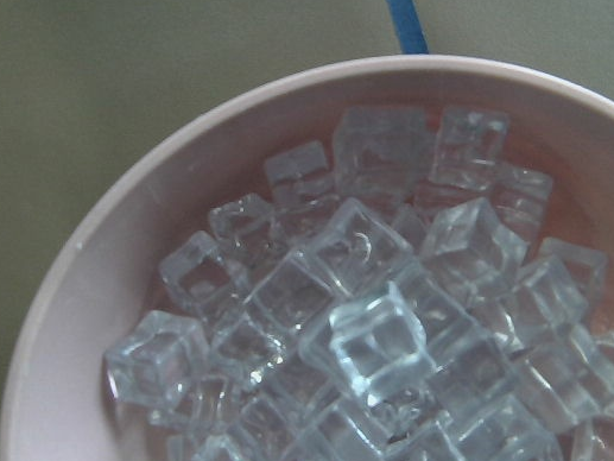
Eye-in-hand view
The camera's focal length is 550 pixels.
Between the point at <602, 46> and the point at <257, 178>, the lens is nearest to the point at <257, 178>.
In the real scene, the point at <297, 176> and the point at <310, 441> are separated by 84mm, point to point.
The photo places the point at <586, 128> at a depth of 135mm.
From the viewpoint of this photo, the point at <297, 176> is 174mm away.
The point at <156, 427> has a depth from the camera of 193mm.
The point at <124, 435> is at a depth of 183mm.
